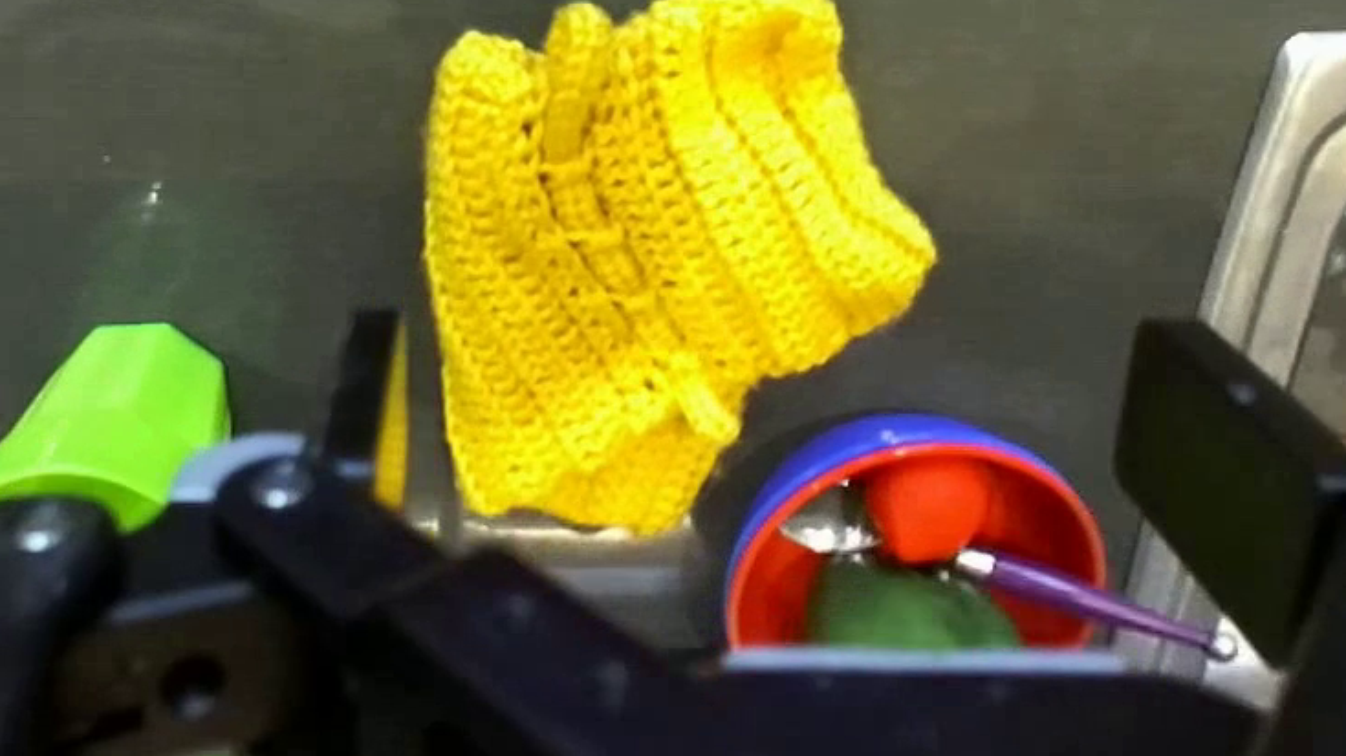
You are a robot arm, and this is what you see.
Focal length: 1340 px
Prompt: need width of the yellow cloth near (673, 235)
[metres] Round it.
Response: 0.17 metres

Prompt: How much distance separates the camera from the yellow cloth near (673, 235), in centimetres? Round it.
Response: 44 centimetres

